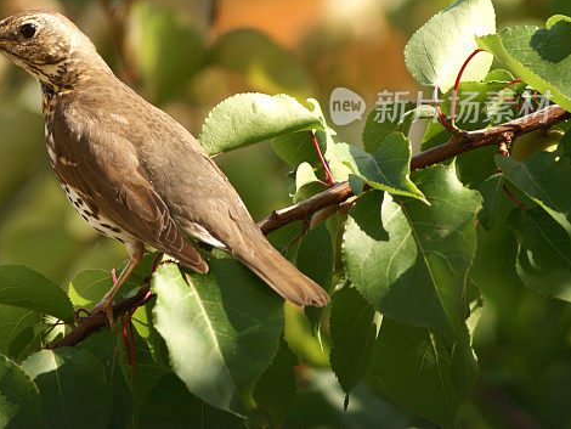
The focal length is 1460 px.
How far should the jaws open to grab the tree branch at <346, 193> (cm)?
=> 0.8 centimetres
Who's closer to the camera, the green leaf at <414, 249> or the bird at <135, 159>?
=> the green leaf
Find the true width of the green leaf at <414, 249>. (in cm)
=> 6.0 centimetres
Please tell me the depth of the tree branch at <346, 193> as seen from the camera. (in cm)
=> 70.2 centimetres
If you measured straight from the bird at <135, 159> to the tree branch at <346, 193> with a ruler, what would you get (cm)?
=> 13.0 centimetres
